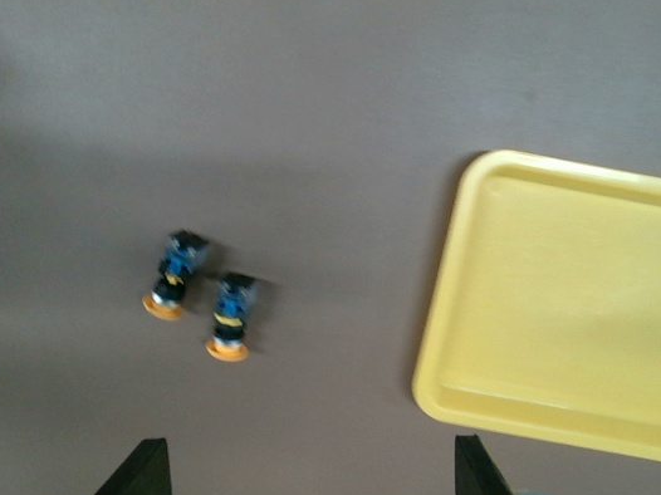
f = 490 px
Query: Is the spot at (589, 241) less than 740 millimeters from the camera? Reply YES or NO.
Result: YES
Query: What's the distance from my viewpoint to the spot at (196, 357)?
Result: approx. 504 millimeters
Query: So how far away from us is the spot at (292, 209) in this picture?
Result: approx. 463 millimeters
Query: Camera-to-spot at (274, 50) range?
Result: approx. 435 millimeters
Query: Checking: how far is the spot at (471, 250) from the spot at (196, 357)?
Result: approx. 298 millimeters
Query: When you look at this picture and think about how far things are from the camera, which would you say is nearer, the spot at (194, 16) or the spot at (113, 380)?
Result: the spot at (194, 16)
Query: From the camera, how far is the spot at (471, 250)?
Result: approx. 457 millimeters
